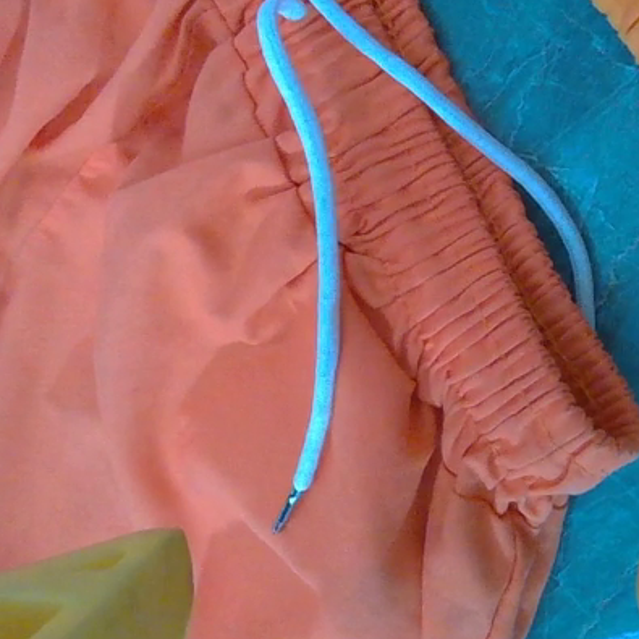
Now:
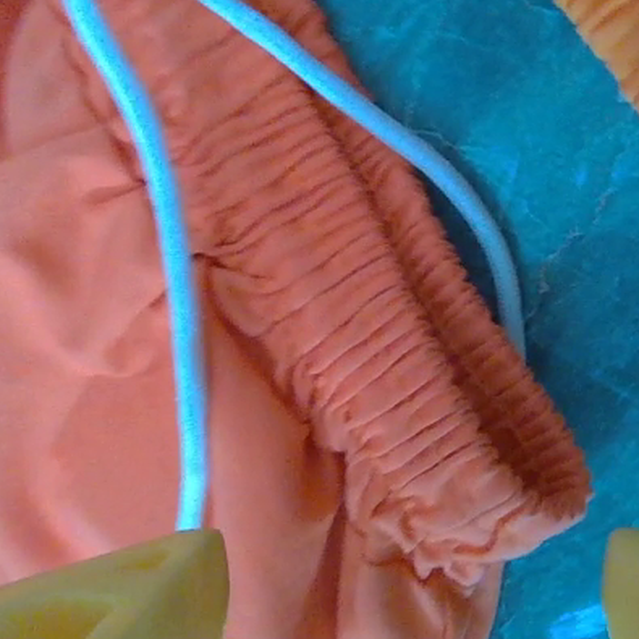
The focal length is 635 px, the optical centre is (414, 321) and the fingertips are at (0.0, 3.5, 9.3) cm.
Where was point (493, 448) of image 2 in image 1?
[571, 394]
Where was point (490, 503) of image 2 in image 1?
[566, 438]
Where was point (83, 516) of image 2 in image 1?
[203, 462]
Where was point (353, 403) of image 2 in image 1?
[454, 363]
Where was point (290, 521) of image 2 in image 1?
[395, 458]
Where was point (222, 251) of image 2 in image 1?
[356, 240]
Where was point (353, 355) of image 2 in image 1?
[459, 323]
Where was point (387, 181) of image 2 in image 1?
[491, 192]
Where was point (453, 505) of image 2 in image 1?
[535, 441]
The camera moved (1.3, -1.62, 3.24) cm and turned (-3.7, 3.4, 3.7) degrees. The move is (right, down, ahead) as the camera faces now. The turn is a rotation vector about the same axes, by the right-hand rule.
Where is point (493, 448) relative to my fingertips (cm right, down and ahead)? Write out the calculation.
In image 1: (571, 394)
Lens distortion: small
With the camera's turn undone = (571, 394) rotated by (3.7, -3.4, -3.7) degrees = (534, 343)
Parallax in y = 343 − 448 = -105 px
Pixels from centre = 343 − 321 = 22 px
Depth = (focal length × move down − pixels from centre × move ahead) / parallax = (635 × (-1.62) − 22 × 3.24) / (-105) = (-1028.7 − 71.28) / (-105) = -1099.98 / (-105) = 10.5 cm
Right of the camera = (x − centre x) × depth / focal length = (493 − 414) × 10.5 / 635 = 1.3 cm
Down from the camera = (y − centre y) × depth / focal length = (448 − 321) × 10.5 / 635 = 2.1 cm
Offset = (right, down, depth) − fingertips = (1.3, 2.1, 10.5) − (0.0, 3.5, 9.3) = (1.3, -1.4, 1.2) cm
Between the fingers? no
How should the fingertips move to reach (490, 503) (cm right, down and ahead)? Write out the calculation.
In image 1: (566, 438)
Lens distortion: small
With the camera's turn undone = (566, 438) rotated by (3.7, -3.4, -3.7) degrees = (531, 386)
Parallax in y = 386 − 503 = -117 px
Pixels from centre = 386 − 321 = 65 px
Depth = (focal length × move down − pixels from centre × move ahead) / parallax = (635 × (-1.62) − 65 × 3.24) / (-117) = (-1028.7 − 210.6) / (-117) = -1239.3 / (-117) = 10.6 cm
Right of the camera = (x − centre x) × depth / focal length = (490 − 414) × 10.6 / 635 = 1.3 cm
Down from the camera = (y − centre y) × depth / focal length = (503 − 321) × 10.6 / 635 = 3.0 cm
Offset = (right, down, depth) − fingertips = (1.3, 3.0, 10.6) − (0.0, 3.5, 9.3) = (1.3, -0.5, 1.3) cm
Between the fingers? maybe
